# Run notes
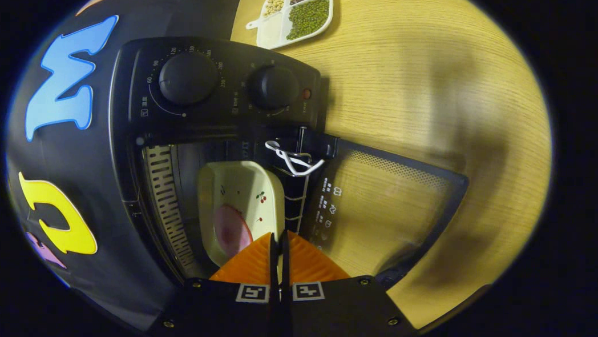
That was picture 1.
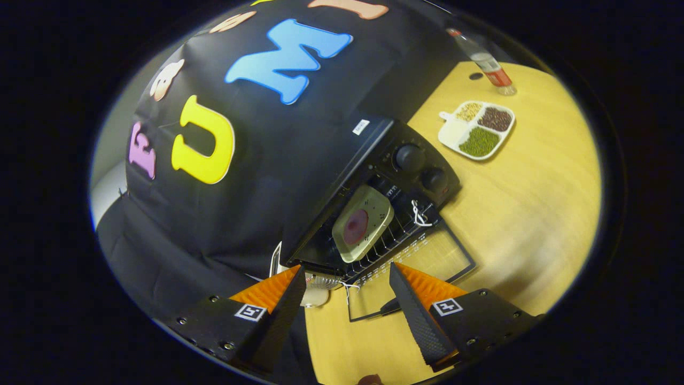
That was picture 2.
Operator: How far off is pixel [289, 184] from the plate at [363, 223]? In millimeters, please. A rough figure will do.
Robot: about 306 millimeters
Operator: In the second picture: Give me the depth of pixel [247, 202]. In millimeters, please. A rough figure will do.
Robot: about 529 millimeters
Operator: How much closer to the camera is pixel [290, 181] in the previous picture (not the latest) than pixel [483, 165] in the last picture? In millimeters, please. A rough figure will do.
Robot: 66 millimeters
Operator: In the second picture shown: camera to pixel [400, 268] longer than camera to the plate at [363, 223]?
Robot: no
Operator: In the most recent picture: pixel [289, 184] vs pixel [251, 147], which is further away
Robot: pixel [289, 184]
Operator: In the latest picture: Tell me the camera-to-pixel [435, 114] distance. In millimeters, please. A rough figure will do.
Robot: about 372 millimeters
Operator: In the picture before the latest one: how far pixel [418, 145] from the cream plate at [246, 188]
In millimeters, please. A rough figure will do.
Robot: about 154 millimeters
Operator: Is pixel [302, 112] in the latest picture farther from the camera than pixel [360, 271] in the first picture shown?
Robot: yes
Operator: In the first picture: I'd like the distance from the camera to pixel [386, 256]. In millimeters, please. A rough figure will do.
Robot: about 149 millimeters
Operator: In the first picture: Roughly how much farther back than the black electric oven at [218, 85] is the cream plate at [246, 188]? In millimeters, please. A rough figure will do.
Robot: about 65 millimeters
